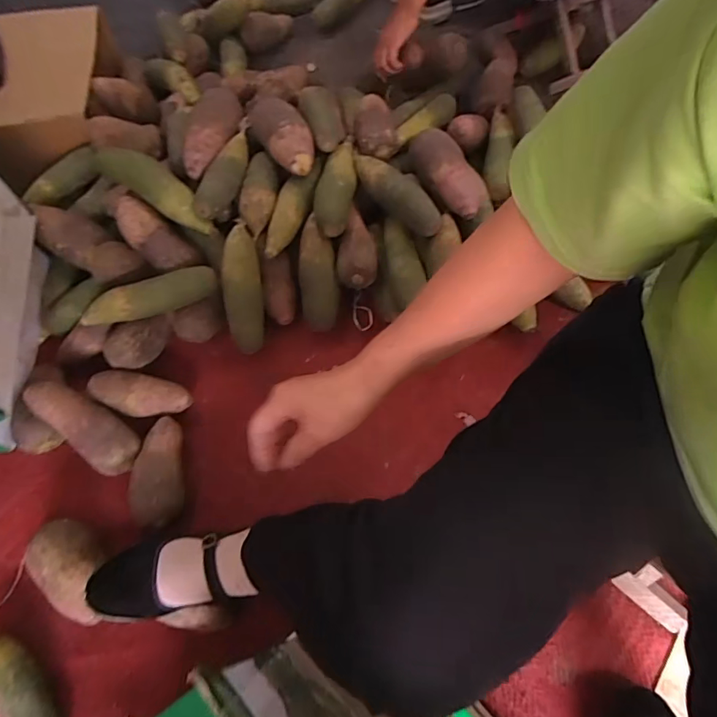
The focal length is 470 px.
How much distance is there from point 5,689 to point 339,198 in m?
0.769

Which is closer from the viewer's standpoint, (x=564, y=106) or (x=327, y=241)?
(x=564, y=106)

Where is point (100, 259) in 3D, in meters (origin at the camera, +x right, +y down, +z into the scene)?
(-0.409, -0.157, 0.743)

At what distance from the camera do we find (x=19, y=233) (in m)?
0.709

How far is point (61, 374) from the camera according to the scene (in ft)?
2.518

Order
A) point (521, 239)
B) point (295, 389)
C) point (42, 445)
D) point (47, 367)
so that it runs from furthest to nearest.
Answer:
point (47, 367) → point (42, 445) → point (295, 389) → point (521, 239)

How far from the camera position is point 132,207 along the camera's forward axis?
732 mm

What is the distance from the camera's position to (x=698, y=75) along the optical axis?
0.548 feet

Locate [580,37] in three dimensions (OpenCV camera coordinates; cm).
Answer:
(50.2, -72.5, 105.9)

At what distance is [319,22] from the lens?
1.152 metres

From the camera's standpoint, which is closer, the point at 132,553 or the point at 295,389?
the point at 295,389

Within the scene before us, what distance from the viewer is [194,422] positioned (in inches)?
29.14

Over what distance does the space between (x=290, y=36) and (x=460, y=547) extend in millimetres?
1262

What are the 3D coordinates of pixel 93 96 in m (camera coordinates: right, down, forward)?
(-0.496, -0.490, 0.877)

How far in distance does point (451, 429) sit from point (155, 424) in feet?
1.473

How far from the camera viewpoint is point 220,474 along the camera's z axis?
69.2 centimetres

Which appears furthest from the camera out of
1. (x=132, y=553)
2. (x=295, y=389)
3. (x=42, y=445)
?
(x=42, y=445)

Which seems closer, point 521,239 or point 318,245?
point 521,239

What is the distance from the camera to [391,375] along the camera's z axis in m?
0.376

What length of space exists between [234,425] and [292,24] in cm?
100.5

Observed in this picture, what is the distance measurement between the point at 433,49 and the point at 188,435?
896mm

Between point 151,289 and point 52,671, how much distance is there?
51.7 cm

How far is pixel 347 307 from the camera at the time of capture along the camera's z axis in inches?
33.20
